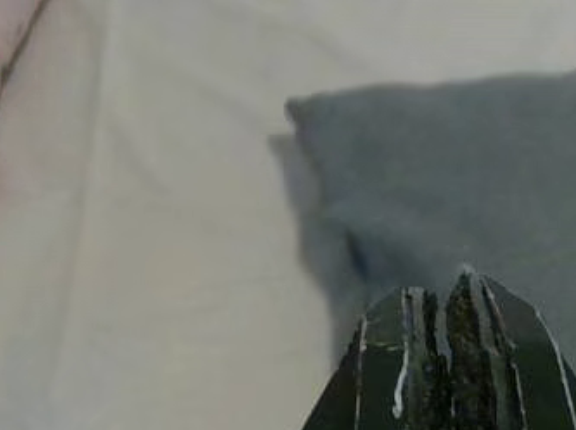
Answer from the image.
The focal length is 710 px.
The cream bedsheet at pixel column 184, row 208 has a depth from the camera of 53 centimeters.
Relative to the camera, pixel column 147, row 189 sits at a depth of 54 centimeters.
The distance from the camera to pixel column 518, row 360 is 8 centimeters.
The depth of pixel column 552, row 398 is 8 centimeters.
